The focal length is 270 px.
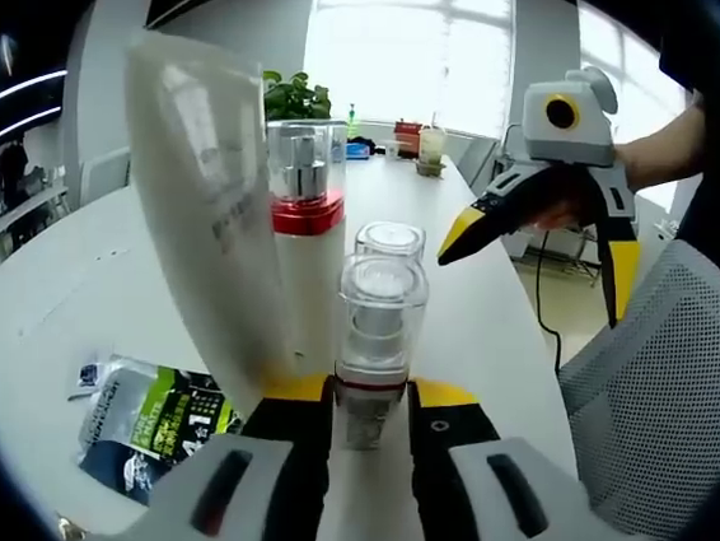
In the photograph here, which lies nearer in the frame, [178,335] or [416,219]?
[178,335]

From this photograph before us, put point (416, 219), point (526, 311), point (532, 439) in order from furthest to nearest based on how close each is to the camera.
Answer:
point (416, 219)
point (526, 311)
point (532, 439)

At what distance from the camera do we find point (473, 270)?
331 mm

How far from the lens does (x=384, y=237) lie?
0.109 metres

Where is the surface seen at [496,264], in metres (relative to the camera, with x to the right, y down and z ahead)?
(0.196, -0.008, 0.350)

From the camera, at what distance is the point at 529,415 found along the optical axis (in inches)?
5.97

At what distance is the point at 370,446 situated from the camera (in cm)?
13.4

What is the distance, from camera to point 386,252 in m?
0.099

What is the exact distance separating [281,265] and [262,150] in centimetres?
5.2

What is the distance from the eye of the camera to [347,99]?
195.7 centimetres

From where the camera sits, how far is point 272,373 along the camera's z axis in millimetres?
96

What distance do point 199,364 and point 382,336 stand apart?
176 millimetres

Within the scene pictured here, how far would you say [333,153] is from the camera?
0.117 meters

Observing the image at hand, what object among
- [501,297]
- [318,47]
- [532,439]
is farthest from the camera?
[318,47]

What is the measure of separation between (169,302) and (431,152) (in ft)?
2.690

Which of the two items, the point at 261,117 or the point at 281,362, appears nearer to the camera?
the point at 261,117

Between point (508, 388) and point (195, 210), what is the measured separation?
8.91 inches

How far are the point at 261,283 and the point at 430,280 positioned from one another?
0.829 ft

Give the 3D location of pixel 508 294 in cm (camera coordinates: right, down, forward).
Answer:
(17.7, 3.1, 28.6)

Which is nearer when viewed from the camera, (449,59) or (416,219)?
(416,219)

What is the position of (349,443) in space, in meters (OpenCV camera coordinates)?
(-0.007, 0.100, 0.132)

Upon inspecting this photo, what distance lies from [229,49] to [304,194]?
300.0 centimetres

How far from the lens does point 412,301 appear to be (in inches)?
3.08
